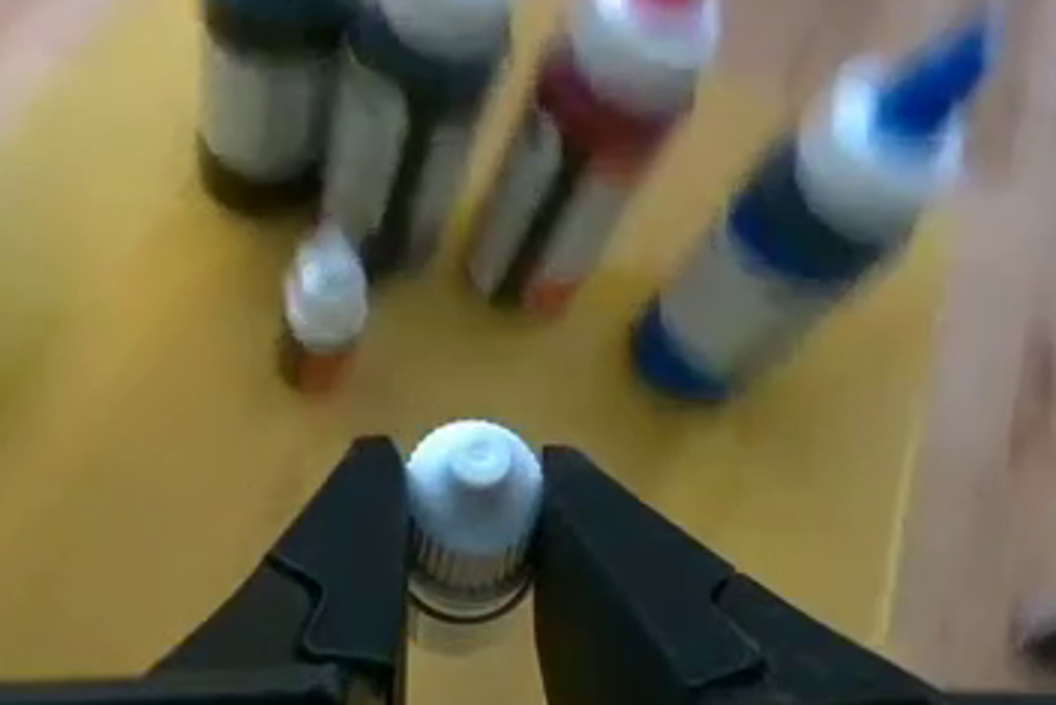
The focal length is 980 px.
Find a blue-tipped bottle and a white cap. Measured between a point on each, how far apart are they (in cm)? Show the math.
Blue-tipped bottle: pixel (835, 196), depth ≈ 18.8 cm
White cap: pixel (475, 484), depth ≈ 9.2 cm
Difference in the image plane ≈ 8.7 cm
Depth difference = 18.8 - 9.2 = 9.6 cm
Straight-line distance = √(difference in the image plane² + depth difference²) = √(8.7² + 9.6²) = 13.0 cm
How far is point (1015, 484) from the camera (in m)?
0.27
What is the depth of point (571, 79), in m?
0.20
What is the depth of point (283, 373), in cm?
24.2
